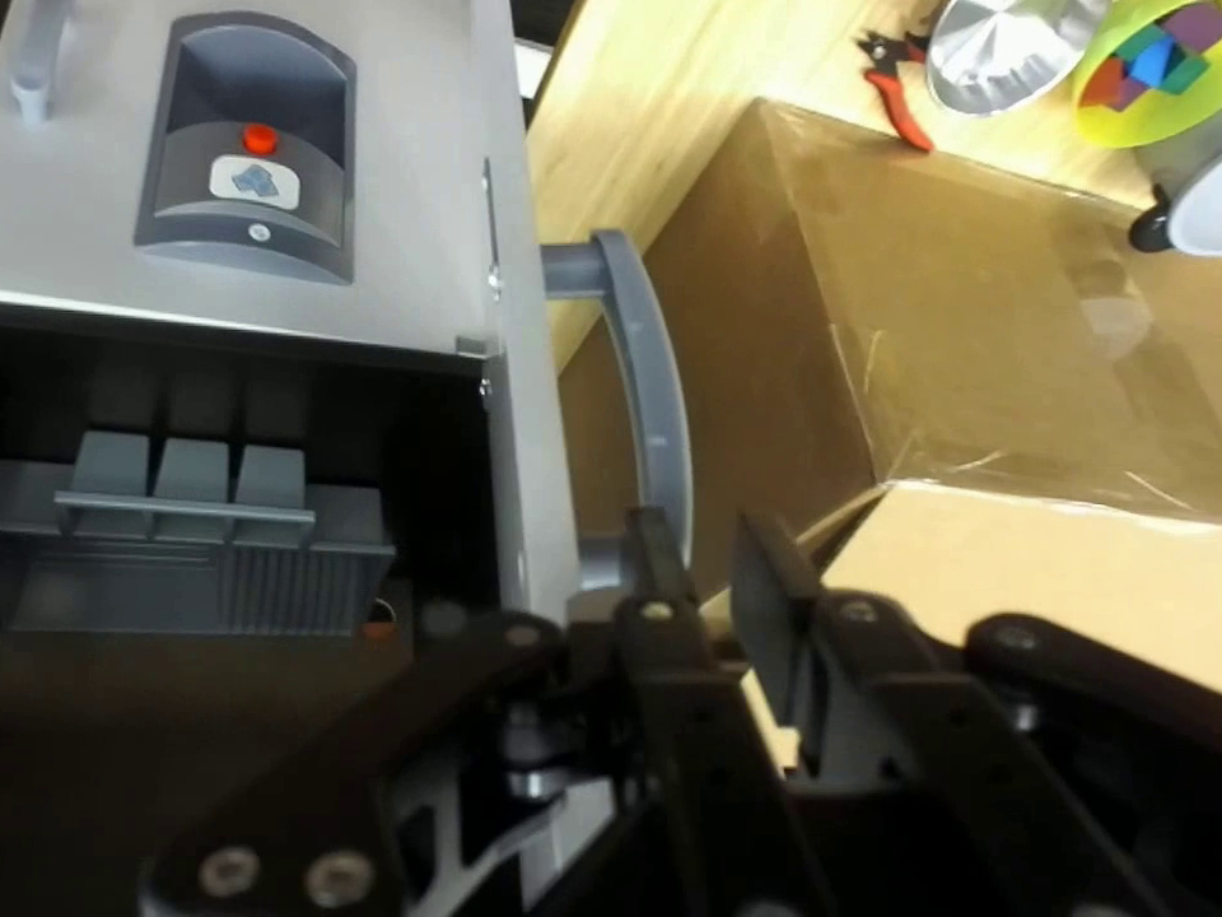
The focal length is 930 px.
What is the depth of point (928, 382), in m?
0.573
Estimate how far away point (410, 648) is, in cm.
69.9
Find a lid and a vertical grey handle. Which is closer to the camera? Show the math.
Lid: at (1008, 42), depth ≈ 61.6 cm
Vertical grey handle: at (36, 106), depth ≈ 47.5 cm
Compare the depths: 47.5 < 61.6
Closer: vertical grey handle
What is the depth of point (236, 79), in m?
0.548
